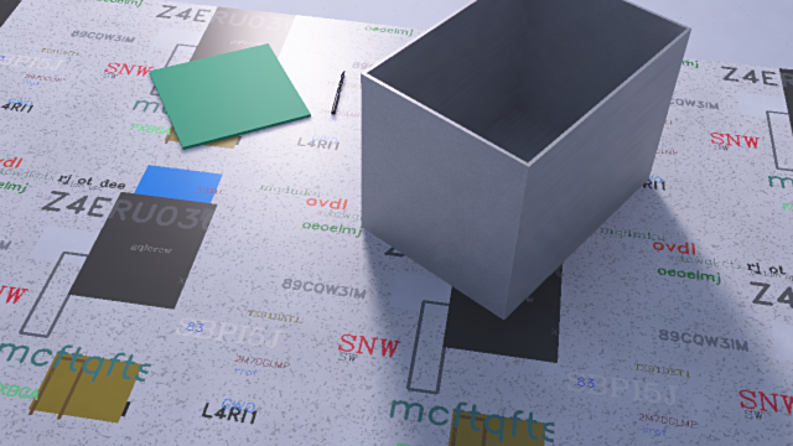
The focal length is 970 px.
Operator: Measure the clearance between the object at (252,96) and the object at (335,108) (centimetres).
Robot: 1.6
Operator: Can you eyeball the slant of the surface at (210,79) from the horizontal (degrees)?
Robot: 0
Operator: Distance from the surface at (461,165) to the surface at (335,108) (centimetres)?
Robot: 22.8
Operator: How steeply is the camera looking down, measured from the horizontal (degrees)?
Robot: 45
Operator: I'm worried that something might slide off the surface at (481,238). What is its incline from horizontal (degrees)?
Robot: 90
